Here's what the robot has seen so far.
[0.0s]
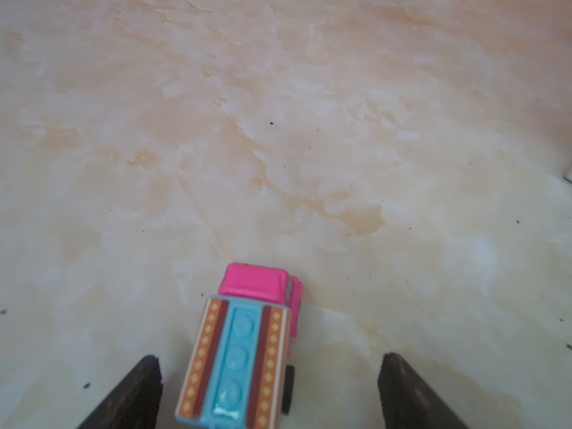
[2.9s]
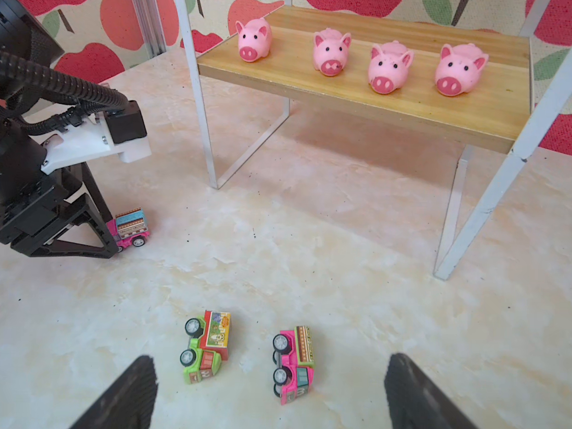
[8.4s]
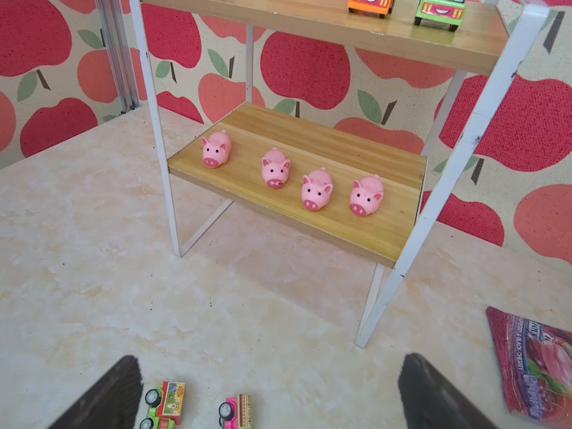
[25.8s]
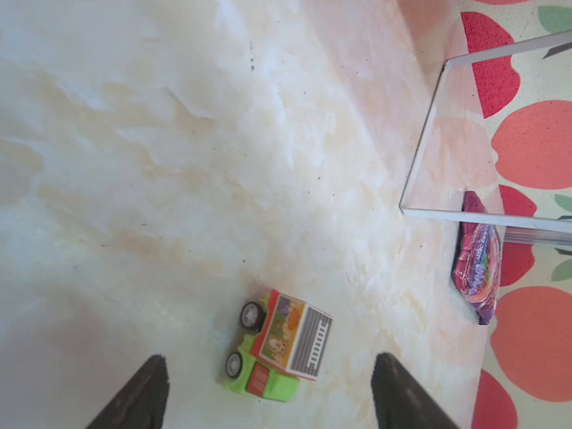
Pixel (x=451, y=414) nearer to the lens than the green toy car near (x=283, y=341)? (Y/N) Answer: N
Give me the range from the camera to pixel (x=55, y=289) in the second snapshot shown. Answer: 31.7 centimeters
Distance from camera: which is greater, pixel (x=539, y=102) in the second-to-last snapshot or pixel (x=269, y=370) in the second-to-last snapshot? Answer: pixel (x=539, y=102) in the second-to-last snapshot
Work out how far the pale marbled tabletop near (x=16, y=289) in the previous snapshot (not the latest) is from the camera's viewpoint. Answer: 40.6 centimeters
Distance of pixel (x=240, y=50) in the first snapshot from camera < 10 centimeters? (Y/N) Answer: N
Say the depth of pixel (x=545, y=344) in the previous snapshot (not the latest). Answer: 40.6 centimeters
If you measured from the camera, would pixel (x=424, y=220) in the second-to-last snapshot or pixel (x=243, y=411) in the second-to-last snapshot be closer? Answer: pixel (x=424, y=220) in the second-to-last snapshot
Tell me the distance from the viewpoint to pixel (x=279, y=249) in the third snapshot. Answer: 50.5 centimeters
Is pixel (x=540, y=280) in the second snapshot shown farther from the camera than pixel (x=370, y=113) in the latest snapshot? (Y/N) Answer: Y
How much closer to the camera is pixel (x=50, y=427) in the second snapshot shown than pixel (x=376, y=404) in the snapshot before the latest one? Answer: 12.4 centimeters
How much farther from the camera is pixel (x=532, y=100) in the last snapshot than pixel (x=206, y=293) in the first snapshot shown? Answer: 35.9 centimeters
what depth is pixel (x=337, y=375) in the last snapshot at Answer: 23.4 centimeters
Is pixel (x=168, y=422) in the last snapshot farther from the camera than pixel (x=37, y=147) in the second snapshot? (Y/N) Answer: N
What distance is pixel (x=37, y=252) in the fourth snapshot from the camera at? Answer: 10.0 centimeters
